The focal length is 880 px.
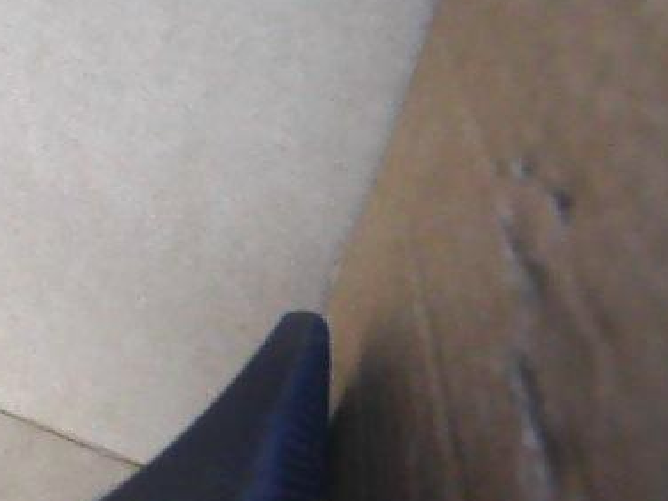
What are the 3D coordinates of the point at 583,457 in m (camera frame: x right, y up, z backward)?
(0.019, -0.016, -0.070)

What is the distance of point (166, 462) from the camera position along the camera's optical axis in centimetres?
8.5

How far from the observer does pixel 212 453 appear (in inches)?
3.40

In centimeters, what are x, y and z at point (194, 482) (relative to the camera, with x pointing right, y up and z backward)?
(-1.2, -2.0, -8.2)

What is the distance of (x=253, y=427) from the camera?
91 millimetres

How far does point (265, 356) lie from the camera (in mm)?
106

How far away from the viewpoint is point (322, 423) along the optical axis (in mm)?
115

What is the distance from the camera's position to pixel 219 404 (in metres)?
0.096

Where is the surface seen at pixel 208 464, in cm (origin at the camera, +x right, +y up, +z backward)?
(-1.1, -1.9, -8.5)

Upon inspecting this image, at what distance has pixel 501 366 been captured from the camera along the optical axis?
0.085m

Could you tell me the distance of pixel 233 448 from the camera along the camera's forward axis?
0.087 metres

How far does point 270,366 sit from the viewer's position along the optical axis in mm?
103

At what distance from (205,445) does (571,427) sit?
3.5 cm
